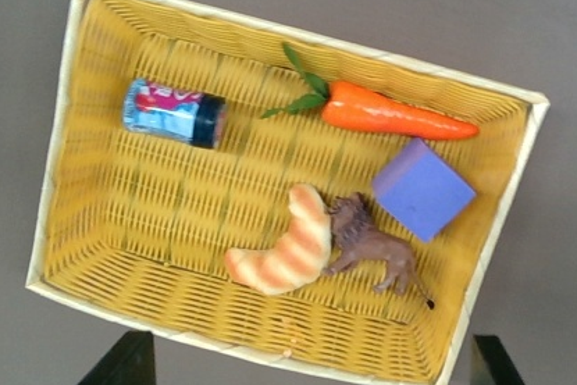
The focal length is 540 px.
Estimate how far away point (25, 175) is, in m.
0.516
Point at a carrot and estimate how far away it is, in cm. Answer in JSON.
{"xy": [352, 107], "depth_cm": 46.7}
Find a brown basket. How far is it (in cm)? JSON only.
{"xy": [142, 211], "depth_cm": 51.8}
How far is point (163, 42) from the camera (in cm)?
48.6
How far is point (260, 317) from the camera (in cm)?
50.9
